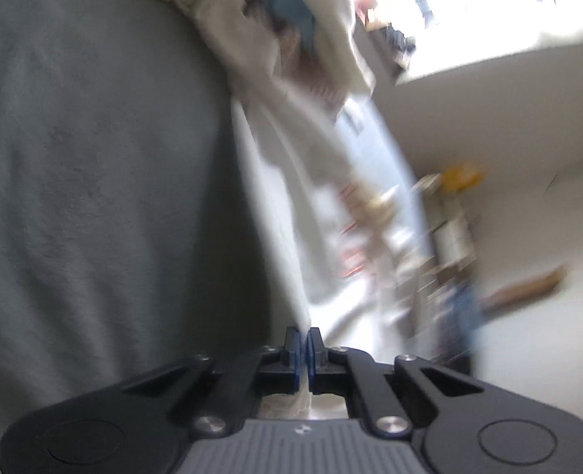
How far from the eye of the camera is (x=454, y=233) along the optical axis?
1.630m

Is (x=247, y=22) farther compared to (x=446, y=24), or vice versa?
(x=446, y=24)

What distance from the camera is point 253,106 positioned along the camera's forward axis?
0.380 m

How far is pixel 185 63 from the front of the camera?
1.077ft

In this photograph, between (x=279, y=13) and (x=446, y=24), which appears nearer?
(x=279, y=13)

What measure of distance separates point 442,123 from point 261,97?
6.100 ft

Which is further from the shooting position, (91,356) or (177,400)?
(91,356)

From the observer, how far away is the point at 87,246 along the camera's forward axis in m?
0.194

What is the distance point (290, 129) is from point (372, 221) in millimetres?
264

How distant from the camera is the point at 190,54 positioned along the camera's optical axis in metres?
0.339

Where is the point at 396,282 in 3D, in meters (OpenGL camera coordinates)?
(0.213, -0.091, -0.597)

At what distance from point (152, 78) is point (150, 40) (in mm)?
69

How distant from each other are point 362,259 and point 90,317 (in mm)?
428

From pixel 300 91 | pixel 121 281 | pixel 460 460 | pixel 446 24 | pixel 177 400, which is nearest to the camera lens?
pixel 460 460

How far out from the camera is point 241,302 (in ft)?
1.023

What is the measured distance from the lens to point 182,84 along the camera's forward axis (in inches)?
12.51

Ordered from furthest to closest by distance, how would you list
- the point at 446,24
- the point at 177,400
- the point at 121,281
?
the point at 446,24
the point at 121,281
the point at 177,400

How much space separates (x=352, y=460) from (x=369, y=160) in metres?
0.863

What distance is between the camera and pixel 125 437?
0.049 meters

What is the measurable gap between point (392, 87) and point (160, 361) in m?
1.955

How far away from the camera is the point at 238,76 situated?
0.384m

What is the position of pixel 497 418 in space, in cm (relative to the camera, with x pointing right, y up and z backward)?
(4.8, -4.2, -5.1)

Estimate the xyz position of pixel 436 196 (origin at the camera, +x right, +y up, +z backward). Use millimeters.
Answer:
(956, 284, -1873)
